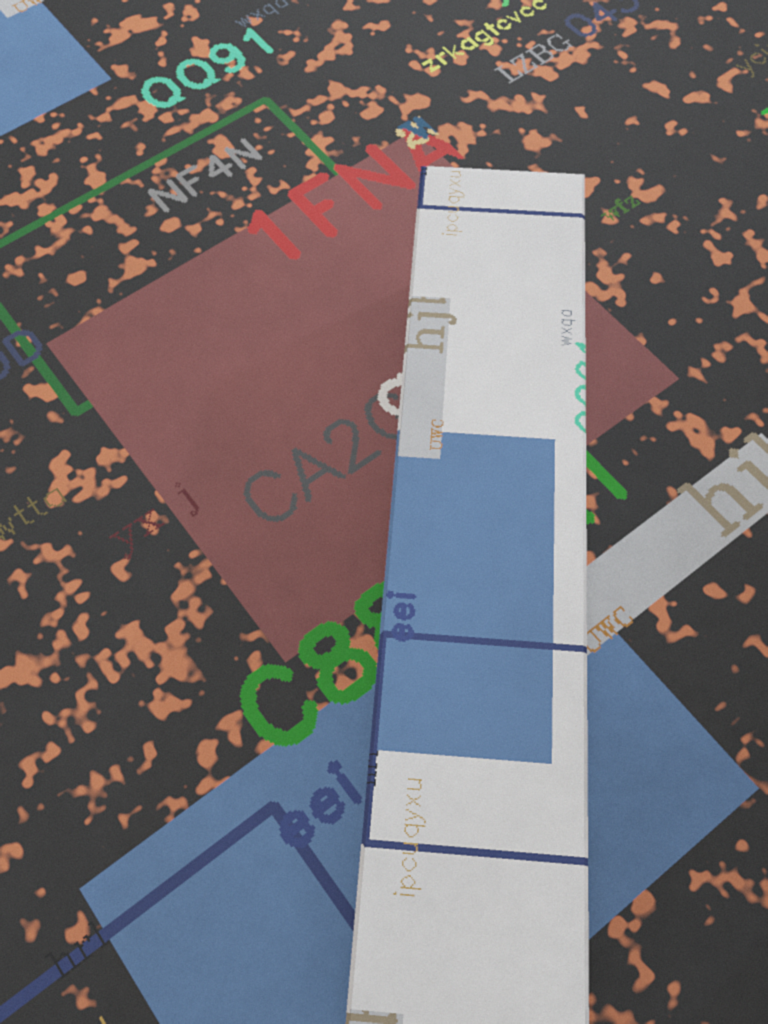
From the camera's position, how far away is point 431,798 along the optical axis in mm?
189

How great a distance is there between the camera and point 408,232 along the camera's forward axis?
0.308m

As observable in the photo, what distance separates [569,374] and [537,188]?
0.182 ft

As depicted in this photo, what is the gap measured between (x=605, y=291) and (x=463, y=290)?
75mm

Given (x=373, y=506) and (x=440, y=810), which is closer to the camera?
(x=440, y=810)

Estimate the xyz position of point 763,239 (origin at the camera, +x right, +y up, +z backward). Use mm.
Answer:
(115, 82, -306)

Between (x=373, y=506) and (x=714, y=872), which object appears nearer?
(x=714, y=872)

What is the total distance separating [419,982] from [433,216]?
17.2 centimetres

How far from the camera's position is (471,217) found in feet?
0.820

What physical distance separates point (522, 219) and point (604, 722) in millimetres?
124

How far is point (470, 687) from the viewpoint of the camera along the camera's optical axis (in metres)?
0.198

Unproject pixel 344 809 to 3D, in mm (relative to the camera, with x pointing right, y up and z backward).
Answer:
(-9, -69, -234)

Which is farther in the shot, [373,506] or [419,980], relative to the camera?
[373,506]

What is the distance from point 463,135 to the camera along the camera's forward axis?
325 millimetres

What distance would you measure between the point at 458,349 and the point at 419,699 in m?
0.083

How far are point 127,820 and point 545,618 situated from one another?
0.357ft

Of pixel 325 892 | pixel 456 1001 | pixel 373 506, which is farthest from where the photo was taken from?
pixel 373 506

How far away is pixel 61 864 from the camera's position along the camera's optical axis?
230 mm

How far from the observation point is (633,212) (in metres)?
0.311

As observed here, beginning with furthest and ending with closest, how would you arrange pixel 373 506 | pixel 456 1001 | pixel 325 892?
pixel 373 506
pixel 325 892
pixel 456 1001

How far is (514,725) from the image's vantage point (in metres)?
0.195

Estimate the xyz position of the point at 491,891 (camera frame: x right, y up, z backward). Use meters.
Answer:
(0.019, -0.068, -0.182)

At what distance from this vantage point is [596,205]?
1.024 ft
